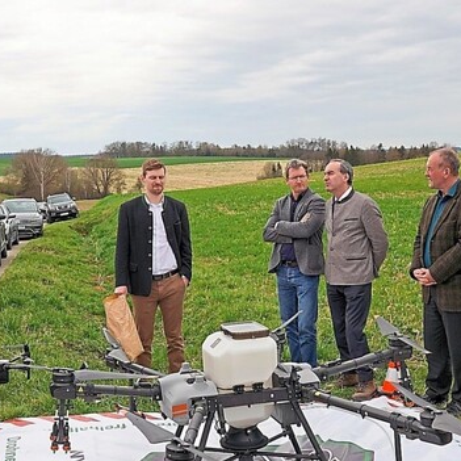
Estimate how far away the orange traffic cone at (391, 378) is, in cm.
621.1
